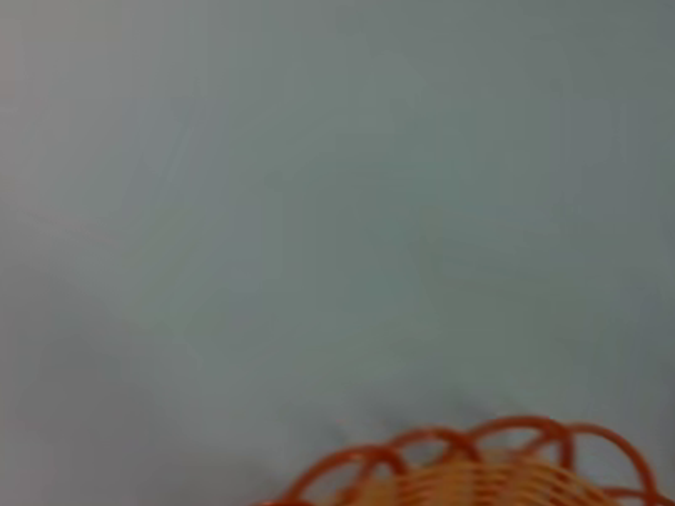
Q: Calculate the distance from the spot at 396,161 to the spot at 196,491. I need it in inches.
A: Somewhere around 7.2 in.
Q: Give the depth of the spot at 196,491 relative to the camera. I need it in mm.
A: 287 mm or so.
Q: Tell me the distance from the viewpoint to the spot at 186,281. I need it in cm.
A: Depth: 33.5 cm.
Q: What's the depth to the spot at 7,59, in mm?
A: 365 mm, roughly.
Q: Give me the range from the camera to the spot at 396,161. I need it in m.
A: Approximately 0.422 m.
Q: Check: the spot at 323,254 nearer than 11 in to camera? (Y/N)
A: N
